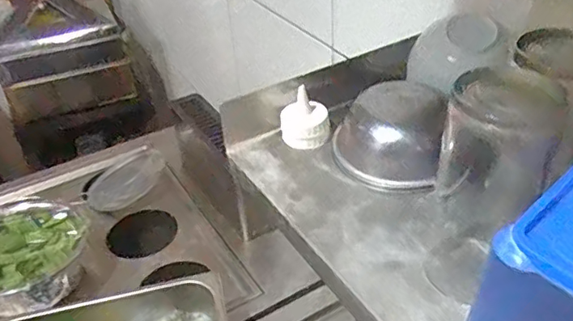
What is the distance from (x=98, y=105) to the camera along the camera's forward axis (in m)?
1.677

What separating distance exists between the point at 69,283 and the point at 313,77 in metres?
0.542

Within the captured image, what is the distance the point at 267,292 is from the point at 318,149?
44.2 centimetres

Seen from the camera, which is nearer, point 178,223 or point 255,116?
point 255,116

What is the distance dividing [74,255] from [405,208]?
24.30 inches

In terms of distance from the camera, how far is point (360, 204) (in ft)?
1.397

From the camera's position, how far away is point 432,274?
0.363 m

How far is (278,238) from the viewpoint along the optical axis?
37.71 inches

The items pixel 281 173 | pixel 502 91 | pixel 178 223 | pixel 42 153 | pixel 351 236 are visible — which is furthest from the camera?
pixel 42 153

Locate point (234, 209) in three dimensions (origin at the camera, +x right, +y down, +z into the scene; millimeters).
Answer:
(-94, 90, 973)

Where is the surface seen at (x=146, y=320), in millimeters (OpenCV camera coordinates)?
(-202, 232, 782)

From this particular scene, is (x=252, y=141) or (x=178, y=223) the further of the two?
(x=178, y=223)

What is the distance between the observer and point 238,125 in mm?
489

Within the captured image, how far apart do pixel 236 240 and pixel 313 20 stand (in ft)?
2.701

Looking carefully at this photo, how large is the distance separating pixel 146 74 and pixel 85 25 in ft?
0.941

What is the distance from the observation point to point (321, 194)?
17.24 inches

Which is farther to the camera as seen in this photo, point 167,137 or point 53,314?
point 167,137

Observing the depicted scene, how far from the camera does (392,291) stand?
35.2 cm

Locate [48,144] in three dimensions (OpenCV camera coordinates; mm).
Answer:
(-734, -49, 1712)

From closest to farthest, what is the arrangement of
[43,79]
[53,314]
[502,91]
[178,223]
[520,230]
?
1. [520,230]
2. [502,91]
3. [53,314]
4. [178,223]
5. [43,79]

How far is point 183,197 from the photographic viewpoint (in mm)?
1041

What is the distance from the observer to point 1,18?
5.307ft

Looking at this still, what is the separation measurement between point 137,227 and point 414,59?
68.0 cm
